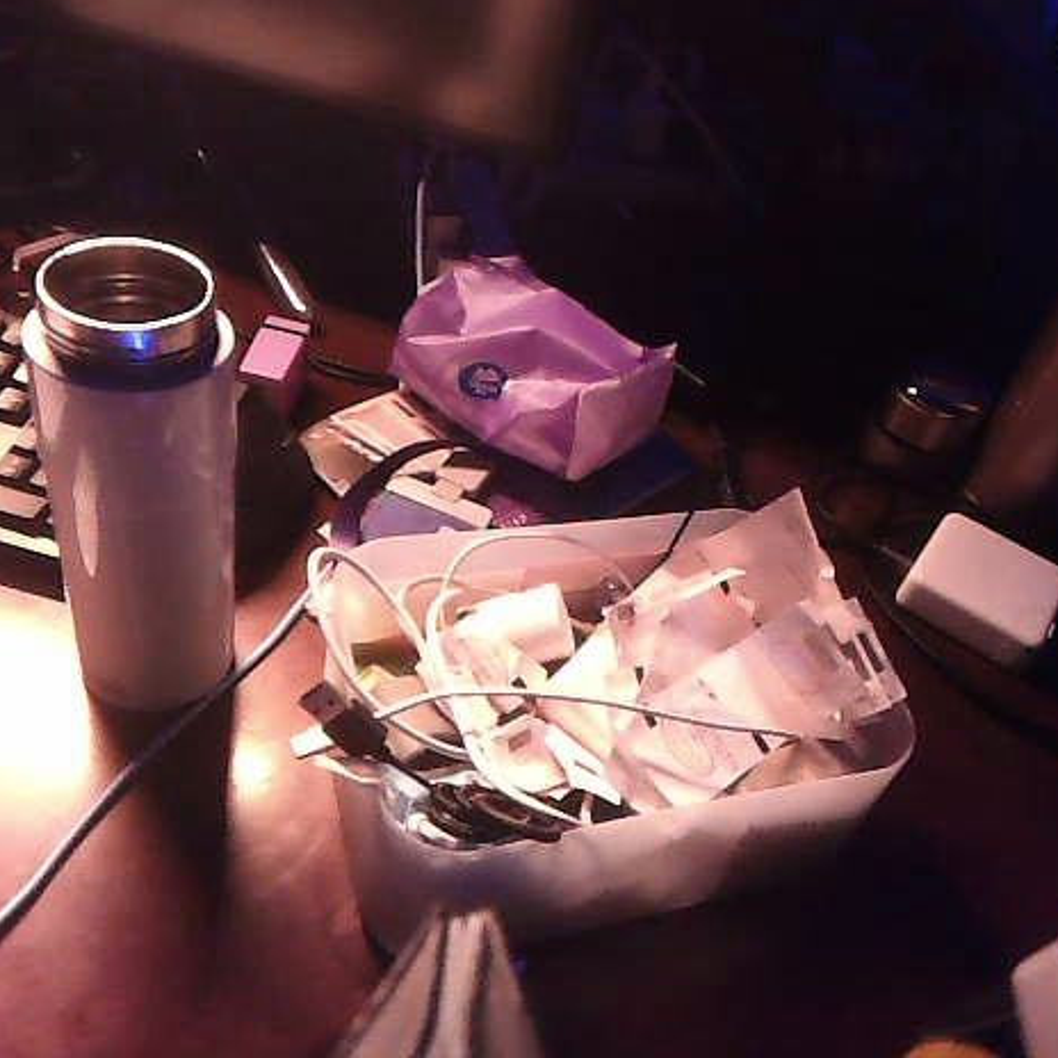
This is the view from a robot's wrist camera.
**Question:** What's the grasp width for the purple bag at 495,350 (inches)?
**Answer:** 3.7 in.

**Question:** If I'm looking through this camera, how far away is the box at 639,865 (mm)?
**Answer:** 390 mm.

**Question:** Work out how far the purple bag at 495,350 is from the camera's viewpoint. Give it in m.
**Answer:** 0.574 m.

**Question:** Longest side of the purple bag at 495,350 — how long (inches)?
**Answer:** 6.0 in.

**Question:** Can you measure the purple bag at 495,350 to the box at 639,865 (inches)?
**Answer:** 11.7 in.

